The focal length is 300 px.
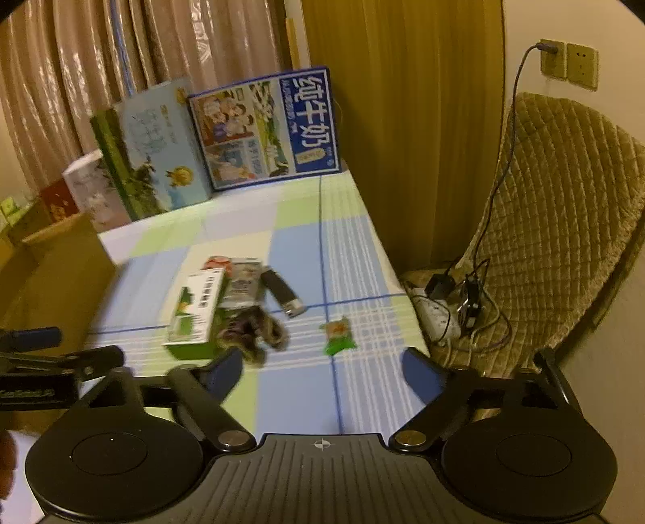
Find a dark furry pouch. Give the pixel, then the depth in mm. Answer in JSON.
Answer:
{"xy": [254, 333], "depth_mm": 299}

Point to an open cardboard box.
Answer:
[53, 274]

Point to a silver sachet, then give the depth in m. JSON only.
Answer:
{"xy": [242, 282], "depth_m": 0.354}

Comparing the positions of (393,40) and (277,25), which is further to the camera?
(277,25)

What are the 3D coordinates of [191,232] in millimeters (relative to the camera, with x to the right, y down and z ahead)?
(-240, -85, 510)

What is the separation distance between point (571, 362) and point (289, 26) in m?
1.270

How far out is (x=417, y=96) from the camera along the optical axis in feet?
1.946

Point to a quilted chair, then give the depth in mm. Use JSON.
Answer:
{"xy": [556, 226], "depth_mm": 468}

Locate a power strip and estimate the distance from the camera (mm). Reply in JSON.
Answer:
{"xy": [440, 319], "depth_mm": 640}

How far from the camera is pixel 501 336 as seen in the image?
0.629 m

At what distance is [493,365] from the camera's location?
583 mm

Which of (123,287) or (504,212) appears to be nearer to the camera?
(123,287)

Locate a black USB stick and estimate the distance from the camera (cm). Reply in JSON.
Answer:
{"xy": [284, 296], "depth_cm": 34.9}

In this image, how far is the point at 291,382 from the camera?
27.5 centimetres

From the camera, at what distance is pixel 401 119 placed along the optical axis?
24.85 inches

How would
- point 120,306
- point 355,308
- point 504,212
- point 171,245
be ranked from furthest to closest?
point 504,212
point 171,245
point 120,306
point 355,308

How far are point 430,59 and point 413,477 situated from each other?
767 millimetres

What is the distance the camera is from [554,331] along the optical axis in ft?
1.584

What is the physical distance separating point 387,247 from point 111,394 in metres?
0.860

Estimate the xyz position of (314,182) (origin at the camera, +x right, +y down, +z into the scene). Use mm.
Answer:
(-17, -193, 584)

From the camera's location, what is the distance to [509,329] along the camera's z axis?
635mm

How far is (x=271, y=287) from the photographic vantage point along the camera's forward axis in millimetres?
362

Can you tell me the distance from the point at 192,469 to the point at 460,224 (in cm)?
95.0
